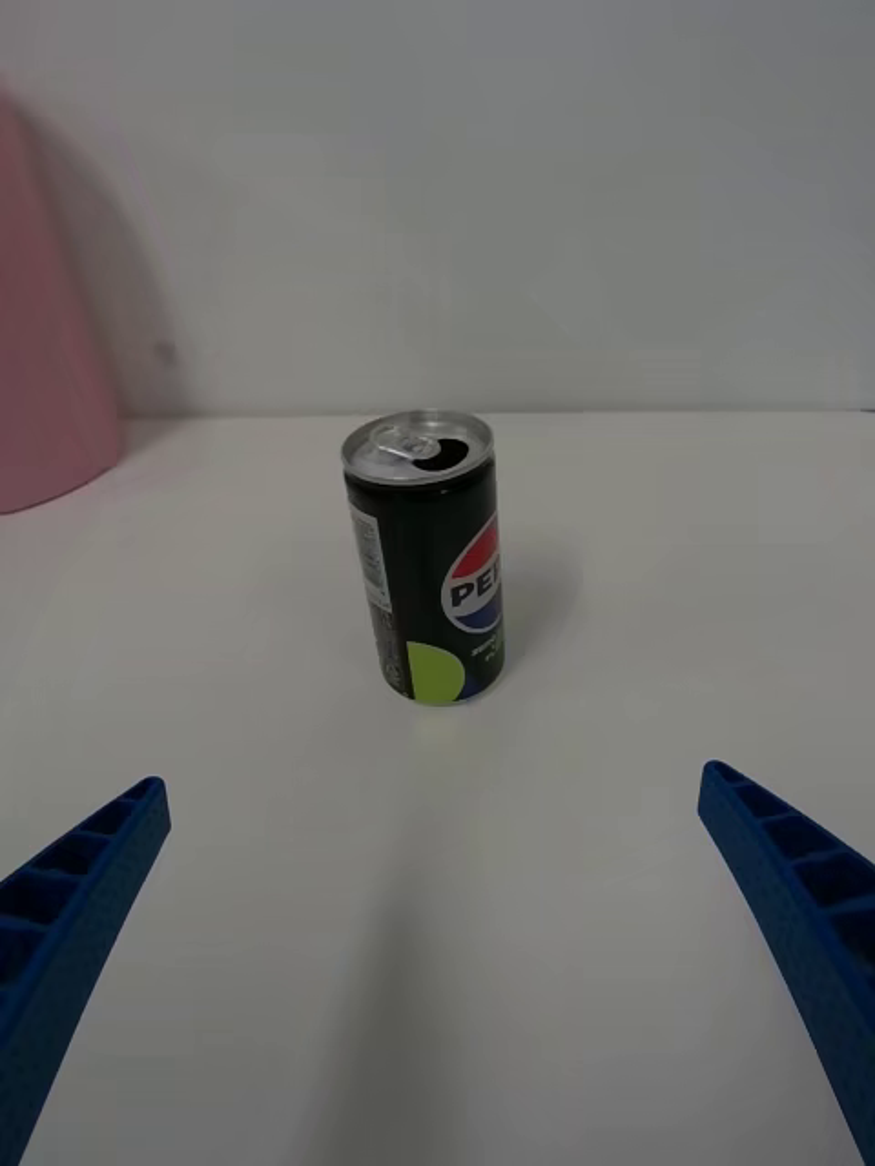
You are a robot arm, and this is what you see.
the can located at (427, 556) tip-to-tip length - 113 millimeters
